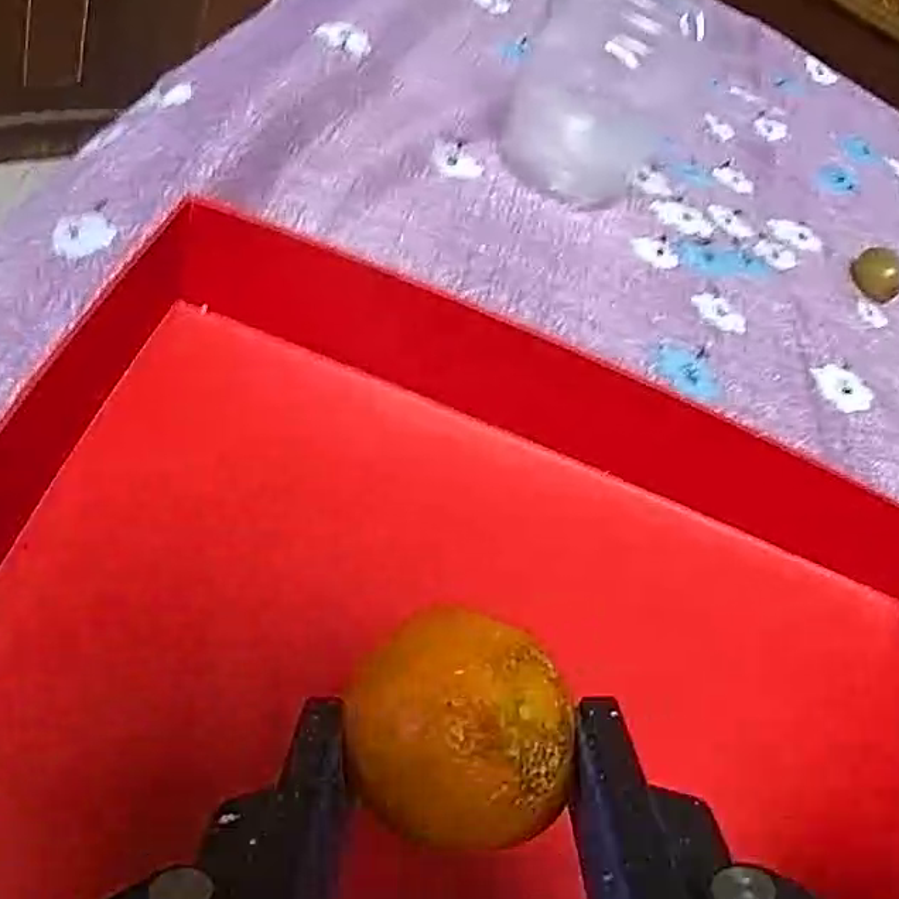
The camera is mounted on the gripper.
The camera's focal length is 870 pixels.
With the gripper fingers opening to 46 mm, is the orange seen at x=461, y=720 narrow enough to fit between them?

yes

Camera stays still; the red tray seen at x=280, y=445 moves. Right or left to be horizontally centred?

right

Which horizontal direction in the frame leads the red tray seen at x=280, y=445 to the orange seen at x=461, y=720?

right

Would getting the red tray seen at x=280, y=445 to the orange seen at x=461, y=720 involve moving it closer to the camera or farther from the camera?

closer

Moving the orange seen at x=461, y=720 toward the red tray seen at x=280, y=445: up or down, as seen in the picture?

up

